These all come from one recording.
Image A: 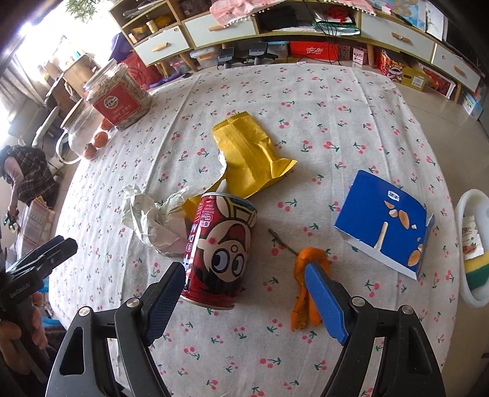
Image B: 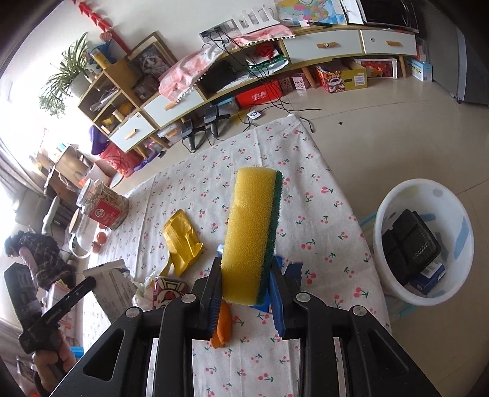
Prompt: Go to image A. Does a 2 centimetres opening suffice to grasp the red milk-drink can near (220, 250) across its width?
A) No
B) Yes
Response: A)

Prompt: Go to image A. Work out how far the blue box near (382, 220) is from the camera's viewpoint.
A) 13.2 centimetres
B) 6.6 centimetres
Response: A)

